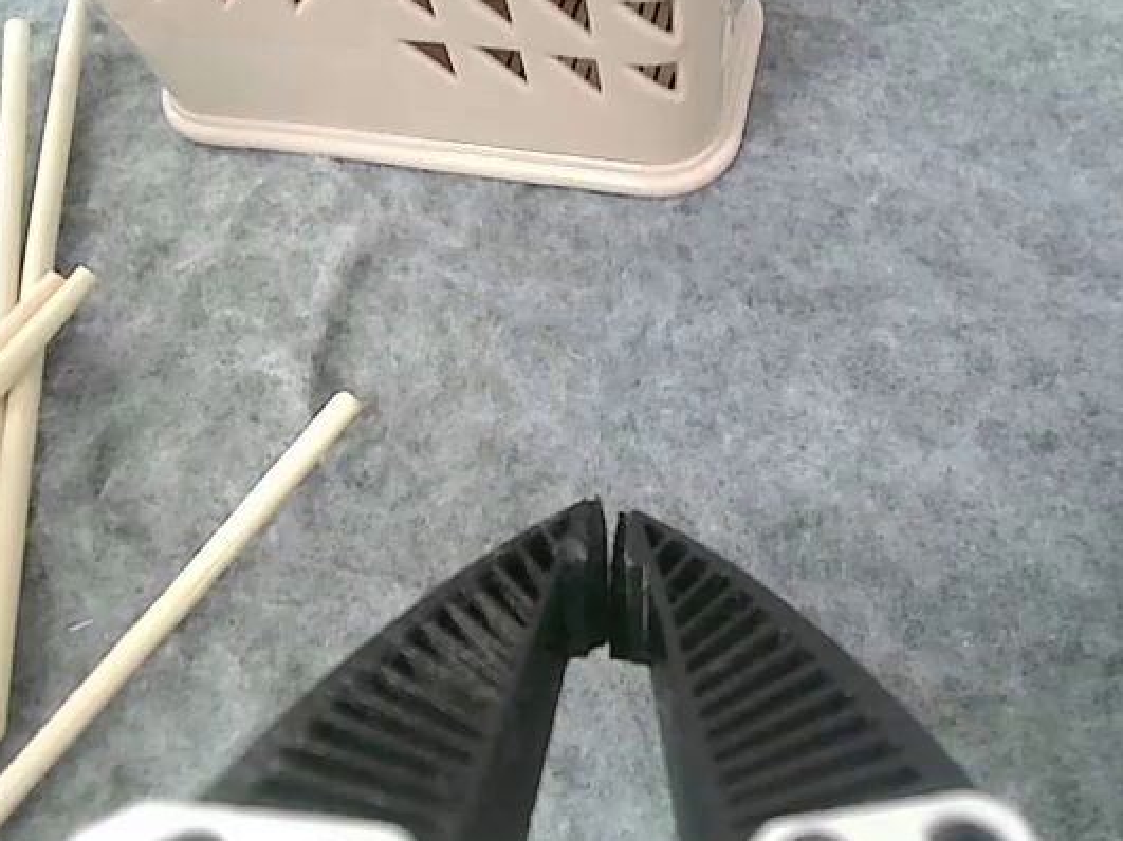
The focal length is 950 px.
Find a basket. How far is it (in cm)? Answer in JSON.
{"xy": [464, 43], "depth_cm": 18.9}
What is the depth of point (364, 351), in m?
0.200
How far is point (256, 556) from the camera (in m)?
0.182
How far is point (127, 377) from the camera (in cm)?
20.1
